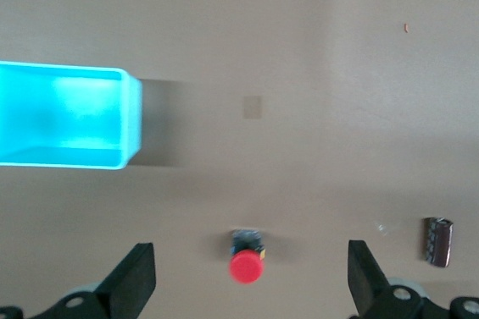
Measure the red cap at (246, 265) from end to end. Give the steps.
Physical span ~ 3.7 cm
Opposite edges: (246, 250), (246, 283)
Apparent span = 283 - 250 = 33 px
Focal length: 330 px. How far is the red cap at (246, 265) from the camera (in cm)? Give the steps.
Distance from the camera = focal length * physical span / apparent span = 330 * 3.7 / 33 = 37.0 cm
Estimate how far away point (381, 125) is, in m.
0.446
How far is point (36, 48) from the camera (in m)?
0.401
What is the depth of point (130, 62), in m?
0.412
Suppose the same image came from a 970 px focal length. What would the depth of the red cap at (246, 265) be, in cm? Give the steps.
Distance from the camera = focal length * physical span / apparent span = 970 * 3.7 / 33 = 108.8 cm
